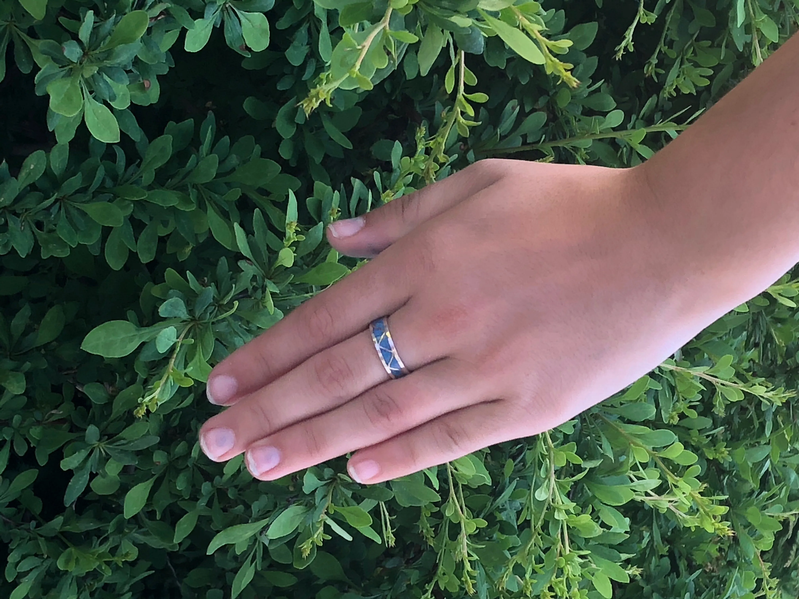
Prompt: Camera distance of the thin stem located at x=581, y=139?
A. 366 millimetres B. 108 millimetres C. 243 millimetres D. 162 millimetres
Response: A. 366 millimetres

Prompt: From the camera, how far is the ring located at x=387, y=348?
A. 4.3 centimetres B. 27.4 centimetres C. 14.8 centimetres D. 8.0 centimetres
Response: B. 27.4 centimetres

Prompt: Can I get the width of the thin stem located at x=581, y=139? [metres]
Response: 0.002 metres

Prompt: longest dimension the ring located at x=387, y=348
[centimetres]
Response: 1.9 centimetres

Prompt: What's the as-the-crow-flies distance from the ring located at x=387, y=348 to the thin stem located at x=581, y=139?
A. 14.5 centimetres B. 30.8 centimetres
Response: A. 14.5 centimetres

